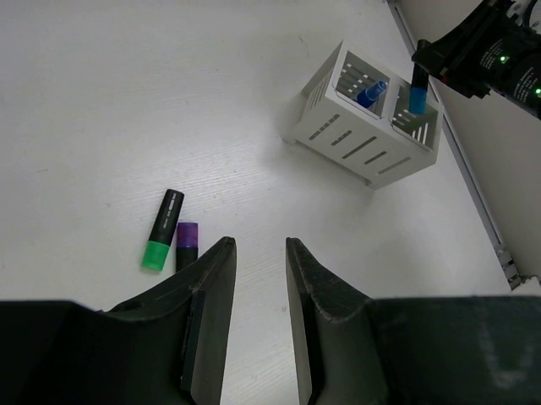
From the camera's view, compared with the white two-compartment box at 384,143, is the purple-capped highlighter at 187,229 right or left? left
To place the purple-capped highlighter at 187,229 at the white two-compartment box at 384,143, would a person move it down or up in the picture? up
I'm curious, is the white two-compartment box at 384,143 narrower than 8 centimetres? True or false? false
